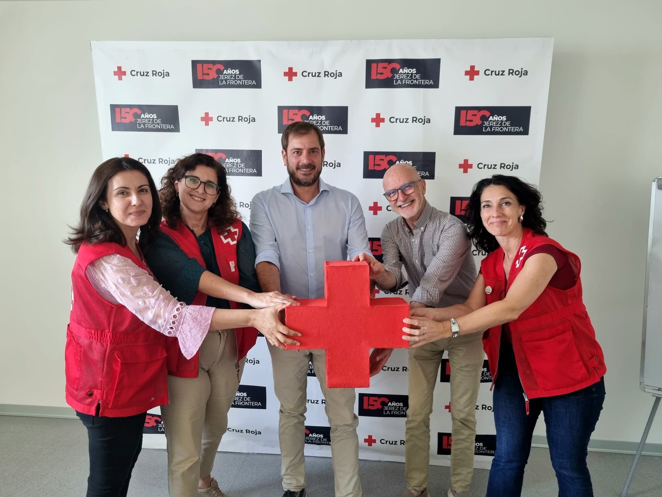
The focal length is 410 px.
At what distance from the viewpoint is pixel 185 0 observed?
2557 millimetres

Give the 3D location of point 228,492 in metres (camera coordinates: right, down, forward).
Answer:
(-0.57, 1.37, 2.32)

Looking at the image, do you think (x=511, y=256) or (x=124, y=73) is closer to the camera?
(x=511, y=256)

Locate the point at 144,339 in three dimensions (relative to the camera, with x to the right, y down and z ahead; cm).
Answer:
(-68, 33, 151)

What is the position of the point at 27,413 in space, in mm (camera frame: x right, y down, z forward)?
(-2237, 1216, 3053)

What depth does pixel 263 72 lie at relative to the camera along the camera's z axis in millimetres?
2484

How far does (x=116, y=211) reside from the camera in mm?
1480

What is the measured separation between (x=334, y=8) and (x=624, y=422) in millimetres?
3192

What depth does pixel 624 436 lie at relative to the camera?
270cm

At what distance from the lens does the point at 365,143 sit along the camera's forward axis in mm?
2496

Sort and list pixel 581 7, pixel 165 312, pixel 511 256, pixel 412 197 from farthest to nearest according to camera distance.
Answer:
pixel 581 7 > pixel 412 197 > pixel 511 256 > pixel 165 312

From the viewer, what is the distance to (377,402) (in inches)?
106

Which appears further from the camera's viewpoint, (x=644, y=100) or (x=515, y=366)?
(x=644, y=100)

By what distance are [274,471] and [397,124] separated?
223cm

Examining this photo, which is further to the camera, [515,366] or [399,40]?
[399,40]

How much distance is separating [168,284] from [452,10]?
2.20 meters

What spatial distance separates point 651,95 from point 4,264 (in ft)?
14.3

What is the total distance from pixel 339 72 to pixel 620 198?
1.86m

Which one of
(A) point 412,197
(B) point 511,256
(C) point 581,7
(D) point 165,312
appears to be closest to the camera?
(D) point 165,312

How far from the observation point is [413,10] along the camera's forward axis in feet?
8.04

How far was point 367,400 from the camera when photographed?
107 inches

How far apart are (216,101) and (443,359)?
7.02 feet

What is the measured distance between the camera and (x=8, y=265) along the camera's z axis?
2.94 meters
